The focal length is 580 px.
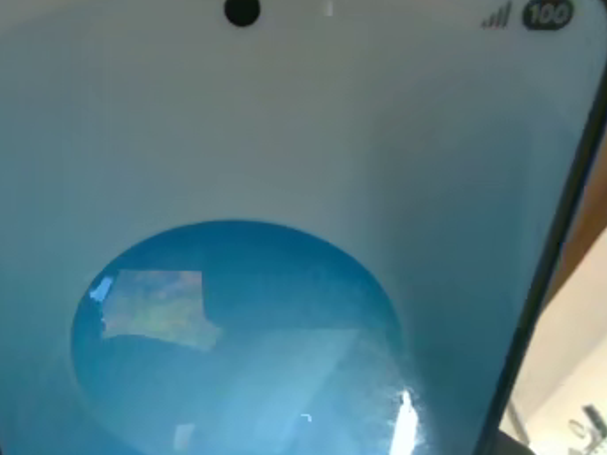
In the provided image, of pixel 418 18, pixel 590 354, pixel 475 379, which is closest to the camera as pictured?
pixel 418 18

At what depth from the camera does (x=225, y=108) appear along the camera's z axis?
2.47 inches

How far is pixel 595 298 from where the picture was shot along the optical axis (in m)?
3.059

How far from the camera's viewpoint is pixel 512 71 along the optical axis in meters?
0.064

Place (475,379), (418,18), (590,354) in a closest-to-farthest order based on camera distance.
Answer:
(418,18)
(475,379)
(590,354)

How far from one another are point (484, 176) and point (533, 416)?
348.4 cm

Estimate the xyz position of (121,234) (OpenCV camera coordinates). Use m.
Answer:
(-0.022, 0.001, 0.068)

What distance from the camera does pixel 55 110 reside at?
61 mm

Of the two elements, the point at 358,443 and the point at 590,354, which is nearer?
the point at 358,443

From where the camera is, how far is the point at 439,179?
0.069m

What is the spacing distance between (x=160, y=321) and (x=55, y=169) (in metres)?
0.024

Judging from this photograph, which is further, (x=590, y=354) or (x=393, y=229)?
(x=590, y=354)

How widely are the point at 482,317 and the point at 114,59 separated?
0.182 feet

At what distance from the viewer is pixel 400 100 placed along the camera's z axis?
64 mm

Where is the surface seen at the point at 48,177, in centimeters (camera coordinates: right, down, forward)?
(-3.0, -0.6, 6.4)

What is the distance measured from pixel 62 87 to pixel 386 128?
3.6 centimetres

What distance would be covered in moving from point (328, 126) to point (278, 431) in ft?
0.151

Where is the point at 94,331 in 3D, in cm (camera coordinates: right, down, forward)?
(-2.8, 1.4, 7.4)

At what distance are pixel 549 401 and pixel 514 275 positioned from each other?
3464mm

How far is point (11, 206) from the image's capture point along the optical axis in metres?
0.065

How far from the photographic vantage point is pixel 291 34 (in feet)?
0.197

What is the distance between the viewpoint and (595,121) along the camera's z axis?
6.7 centimetres

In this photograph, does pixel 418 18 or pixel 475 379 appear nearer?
pixel 418 18
